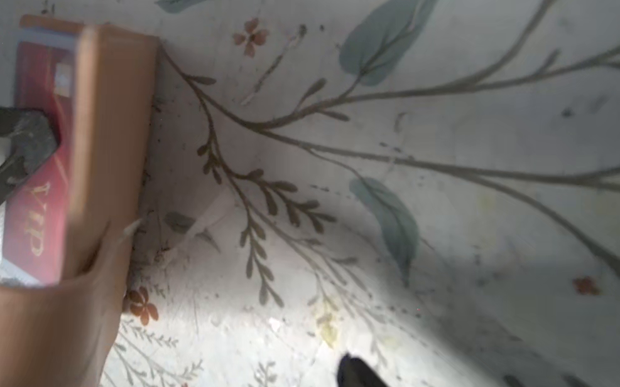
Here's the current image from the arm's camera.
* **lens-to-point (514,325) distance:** 0.12 m
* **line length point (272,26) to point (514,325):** 0.09 m
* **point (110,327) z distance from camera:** 0.15 m
